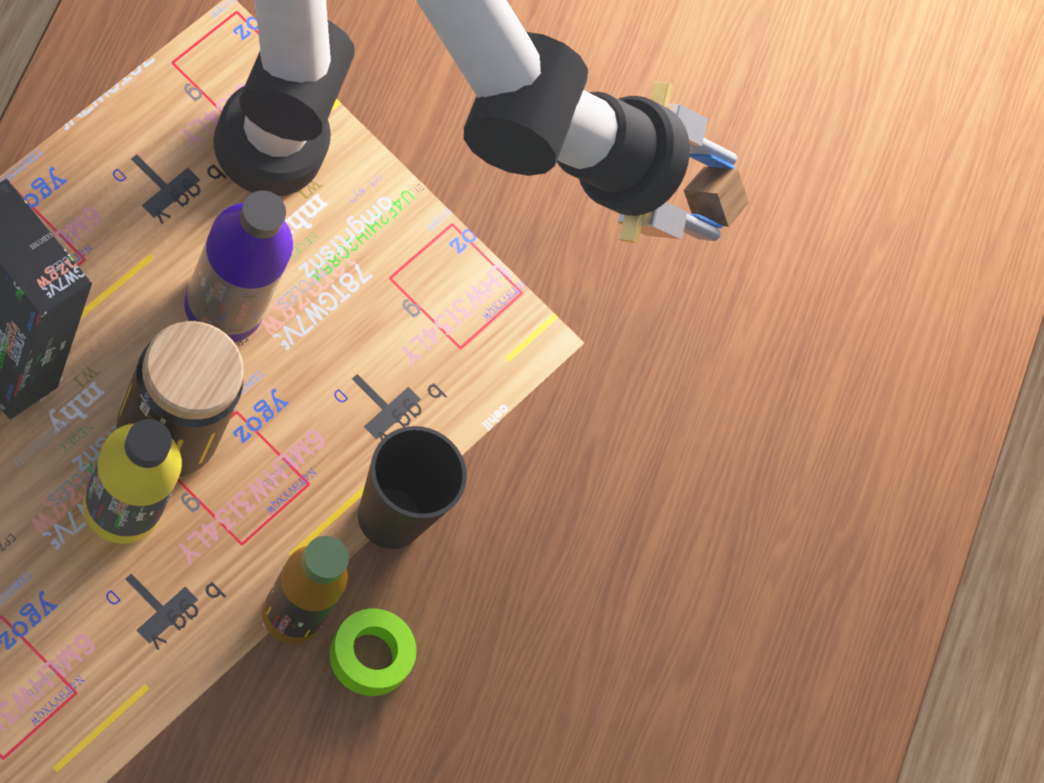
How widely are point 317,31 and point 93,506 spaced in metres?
0.361

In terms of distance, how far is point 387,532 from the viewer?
7.588 ft

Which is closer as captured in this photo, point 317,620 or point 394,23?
point 317,620

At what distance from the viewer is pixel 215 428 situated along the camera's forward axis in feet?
7.398

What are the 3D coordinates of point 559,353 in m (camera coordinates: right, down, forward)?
(0.028, -0.028, 2.443)

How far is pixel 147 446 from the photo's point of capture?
219.5 cm

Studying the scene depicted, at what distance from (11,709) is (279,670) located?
0.617ft

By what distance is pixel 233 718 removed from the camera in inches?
89.47

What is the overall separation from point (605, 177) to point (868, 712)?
0.479 metres

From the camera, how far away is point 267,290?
7.567 feet

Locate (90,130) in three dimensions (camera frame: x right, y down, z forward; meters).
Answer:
(-0.315, -0.191, 2.416)

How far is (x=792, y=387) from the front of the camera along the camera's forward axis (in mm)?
2482

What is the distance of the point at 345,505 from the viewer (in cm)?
235.4

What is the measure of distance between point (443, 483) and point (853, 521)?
0.331 meters

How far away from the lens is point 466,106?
250.4 cm

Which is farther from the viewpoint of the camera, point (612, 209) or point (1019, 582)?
point (1019, 582)

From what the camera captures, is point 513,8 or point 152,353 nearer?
point 152,353
